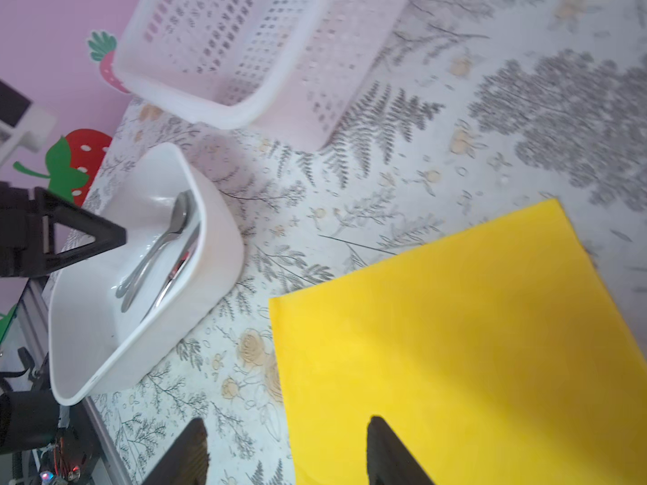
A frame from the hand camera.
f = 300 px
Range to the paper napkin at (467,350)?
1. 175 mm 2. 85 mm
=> 1.
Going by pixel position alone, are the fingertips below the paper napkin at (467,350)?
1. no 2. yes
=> 2.
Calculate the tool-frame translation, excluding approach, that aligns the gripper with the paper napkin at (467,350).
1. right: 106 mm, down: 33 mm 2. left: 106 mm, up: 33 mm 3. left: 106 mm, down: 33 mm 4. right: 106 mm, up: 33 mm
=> 1.
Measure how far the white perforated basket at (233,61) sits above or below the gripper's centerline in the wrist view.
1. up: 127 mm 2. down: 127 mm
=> 1.
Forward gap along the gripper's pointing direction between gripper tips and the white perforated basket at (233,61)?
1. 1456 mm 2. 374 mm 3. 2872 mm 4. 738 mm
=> 2.
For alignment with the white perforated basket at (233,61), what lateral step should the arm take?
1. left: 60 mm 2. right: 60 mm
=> 1.
